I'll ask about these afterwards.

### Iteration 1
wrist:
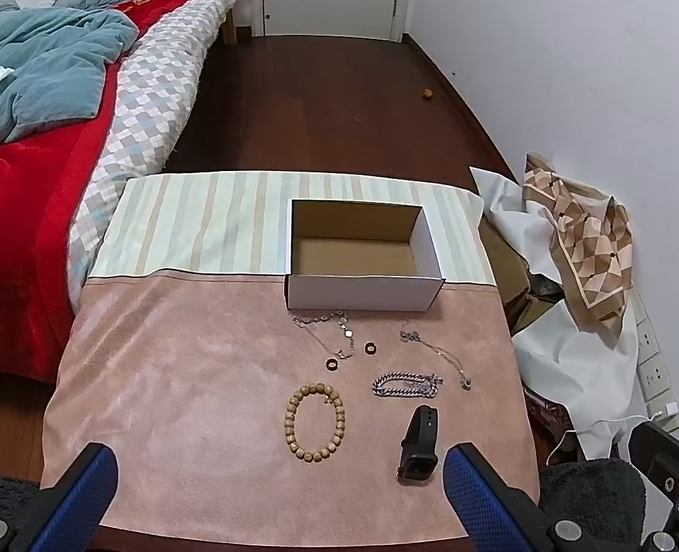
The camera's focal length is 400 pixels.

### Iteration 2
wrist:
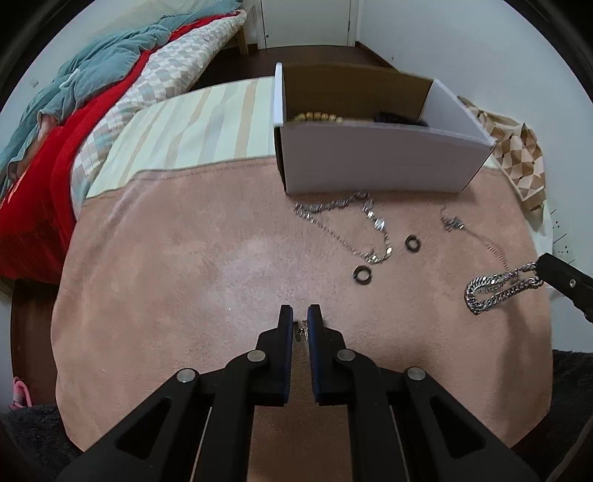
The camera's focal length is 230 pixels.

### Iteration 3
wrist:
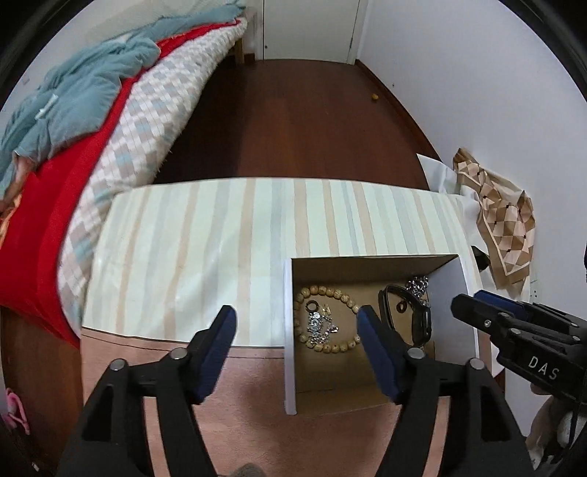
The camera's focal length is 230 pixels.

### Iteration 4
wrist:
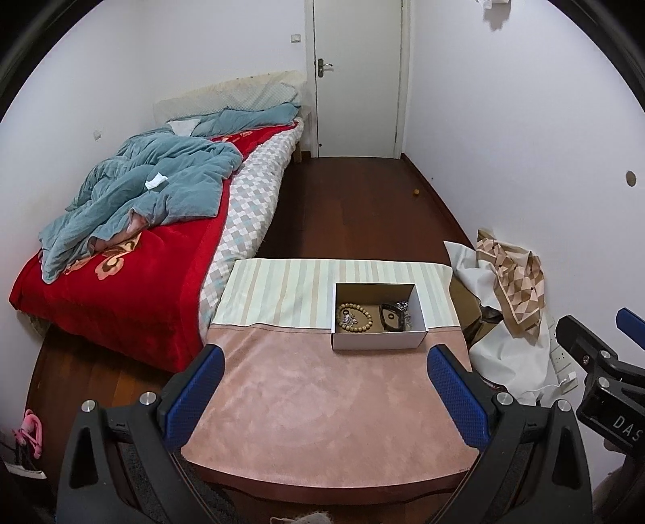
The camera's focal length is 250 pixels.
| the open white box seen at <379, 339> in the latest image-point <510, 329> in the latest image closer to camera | The open white box seen at <379, 339> in the latest image |
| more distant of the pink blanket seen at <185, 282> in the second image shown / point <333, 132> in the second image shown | The pink blanket seen at <185, 282> in the second image shown |
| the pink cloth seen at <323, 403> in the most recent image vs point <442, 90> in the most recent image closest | The pink cloth seen at <323, 403> in the most recent image |
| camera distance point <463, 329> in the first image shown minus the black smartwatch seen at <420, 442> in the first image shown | 14.3 cm |
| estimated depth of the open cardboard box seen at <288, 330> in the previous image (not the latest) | 15.1 cm |
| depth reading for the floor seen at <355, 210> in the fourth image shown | 165.4 cm |
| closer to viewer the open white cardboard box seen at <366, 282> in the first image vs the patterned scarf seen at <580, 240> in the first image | The open white cardboard box |
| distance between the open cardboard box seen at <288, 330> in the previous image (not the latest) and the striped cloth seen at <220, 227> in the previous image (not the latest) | 16.1 cm |
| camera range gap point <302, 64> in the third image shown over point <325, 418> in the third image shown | 131.1 cm |
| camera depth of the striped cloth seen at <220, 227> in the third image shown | 25.9 cm |
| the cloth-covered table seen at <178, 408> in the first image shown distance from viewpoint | 38.7 cm |
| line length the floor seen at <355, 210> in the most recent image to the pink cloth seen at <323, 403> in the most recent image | 143.2 cm |
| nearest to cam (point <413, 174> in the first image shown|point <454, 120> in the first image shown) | Point <413, 174> in the first image shown |
